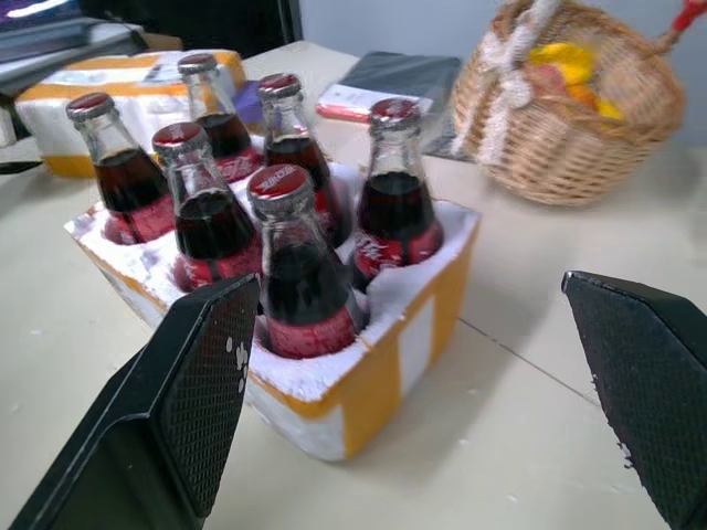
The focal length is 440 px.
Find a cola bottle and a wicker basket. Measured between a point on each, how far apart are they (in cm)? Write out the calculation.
Cola bottle: pixel (399, 234), depth ≈ 25.0 cm
Wicker basket: pixel (568, 154), depth ≈ 38.0 cm
Difference across the image ≈ 18.2 cm
Depth difference = 38.0 − 25.0 = 13.0 cm
Total distance = √(difference across the image² + depth difference²) = √(18.2² + 13.0²) = 22.4 cm
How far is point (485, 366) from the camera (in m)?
0.319
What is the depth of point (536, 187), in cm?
41.3
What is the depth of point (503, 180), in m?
0.422
